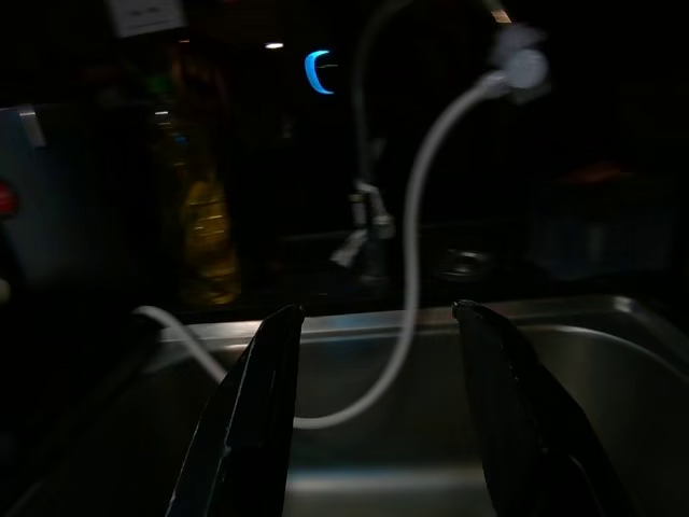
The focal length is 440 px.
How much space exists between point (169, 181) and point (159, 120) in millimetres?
68

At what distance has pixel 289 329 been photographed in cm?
8.6

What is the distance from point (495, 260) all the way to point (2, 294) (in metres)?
0.553

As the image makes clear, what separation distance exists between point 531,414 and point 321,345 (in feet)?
1.391

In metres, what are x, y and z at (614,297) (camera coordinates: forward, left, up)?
(0.455, -0.285, -0.051)

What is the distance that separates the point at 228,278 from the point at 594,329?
406mm

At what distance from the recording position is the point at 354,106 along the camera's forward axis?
0.455 meters

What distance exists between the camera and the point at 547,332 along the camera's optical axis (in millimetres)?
452

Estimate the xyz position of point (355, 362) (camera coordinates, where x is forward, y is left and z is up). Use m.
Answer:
(0.483, -0.013, -0.126)

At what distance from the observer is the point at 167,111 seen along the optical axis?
1.540 feet

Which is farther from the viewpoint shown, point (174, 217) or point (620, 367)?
point (174, 217)

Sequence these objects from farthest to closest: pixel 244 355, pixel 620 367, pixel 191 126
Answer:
1. pixel 191 126
2. pixel 620 367
3. pixel 244 355

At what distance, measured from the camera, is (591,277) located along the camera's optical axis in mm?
474

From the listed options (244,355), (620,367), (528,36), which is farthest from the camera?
(620,367)

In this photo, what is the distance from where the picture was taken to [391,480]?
1.667 ft

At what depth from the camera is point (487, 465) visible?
84 mm

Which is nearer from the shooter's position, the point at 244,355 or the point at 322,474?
the point at 244,355

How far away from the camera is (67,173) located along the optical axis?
0.453 meters

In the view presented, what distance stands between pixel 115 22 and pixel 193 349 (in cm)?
38.9

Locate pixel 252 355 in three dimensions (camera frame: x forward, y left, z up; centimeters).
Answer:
(7.8, 1.6, -1.9)

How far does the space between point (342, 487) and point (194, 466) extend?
1.695 ft

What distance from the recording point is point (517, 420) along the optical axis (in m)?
0.071

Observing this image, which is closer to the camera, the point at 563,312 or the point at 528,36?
the point at 528,36
